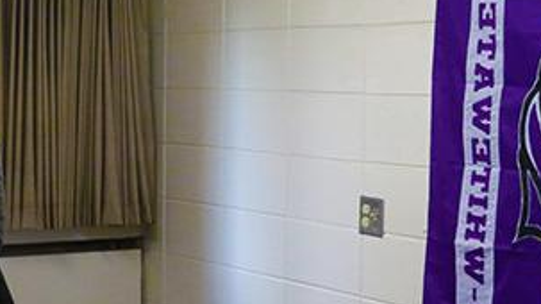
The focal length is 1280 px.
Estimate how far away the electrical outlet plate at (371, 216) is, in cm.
381.1
